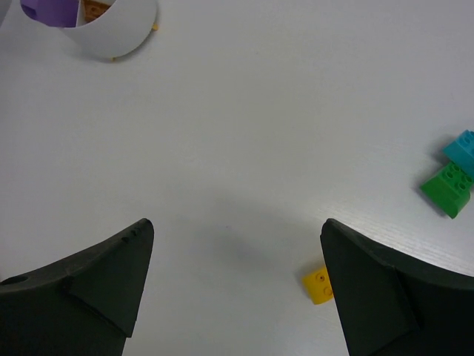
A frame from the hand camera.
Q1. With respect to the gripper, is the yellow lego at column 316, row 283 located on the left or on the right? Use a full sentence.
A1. Relative to my fingers, the yellow lego at column 316, row 283 is on my right.

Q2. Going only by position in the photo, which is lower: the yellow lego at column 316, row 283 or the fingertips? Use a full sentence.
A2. The yellow lego at column 316, row 283 is lower in the photo.

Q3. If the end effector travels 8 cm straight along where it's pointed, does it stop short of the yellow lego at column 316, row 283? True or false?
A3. False

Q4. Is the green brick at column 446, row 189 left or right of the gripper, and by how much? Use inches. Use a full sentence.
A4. The lateral move that lines the hand up with the green brick at column 446, row 189 is 8.8 in to the right.

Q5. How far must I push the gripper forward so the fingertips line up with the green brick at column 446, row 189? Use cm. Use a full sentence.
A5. The axial distance from the jaws to the green brick at column 446, row 189 is 11.4 cm.

